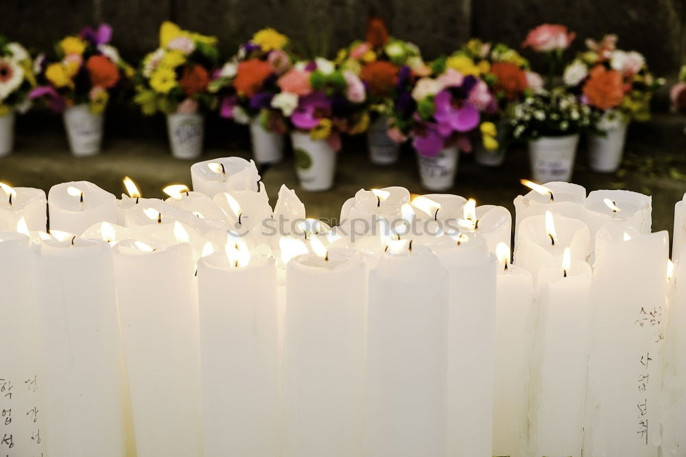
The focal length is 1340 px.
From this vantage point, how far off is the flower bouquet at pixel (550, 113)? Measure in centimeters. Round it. 221
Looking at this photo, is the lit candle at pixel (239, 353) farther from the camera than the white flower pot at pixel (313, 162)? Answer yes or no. No.
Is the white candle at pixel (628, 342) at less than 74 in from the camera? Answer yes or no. Yes.
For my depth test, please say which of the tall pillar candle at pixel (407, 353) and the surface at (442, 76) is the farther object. surface at (442, 76)
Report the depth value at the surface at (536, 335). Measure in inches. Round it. 43
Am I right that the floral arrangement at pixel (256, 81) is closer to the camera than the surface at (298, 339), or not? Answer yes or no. No.
